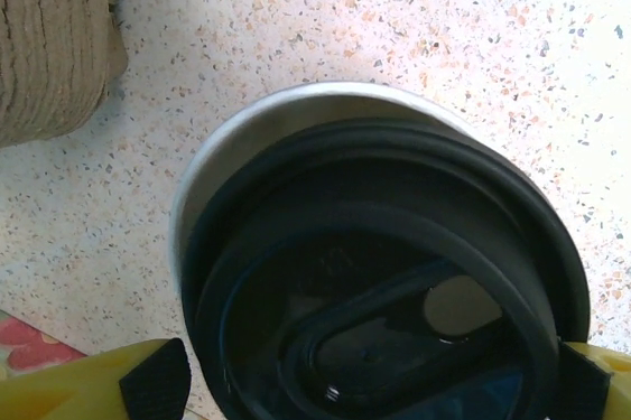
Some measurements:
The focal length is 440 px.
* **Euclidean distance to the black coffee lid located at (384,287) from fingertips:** 2 centimetres
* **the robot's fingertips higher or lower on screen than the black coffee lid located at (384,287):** lower
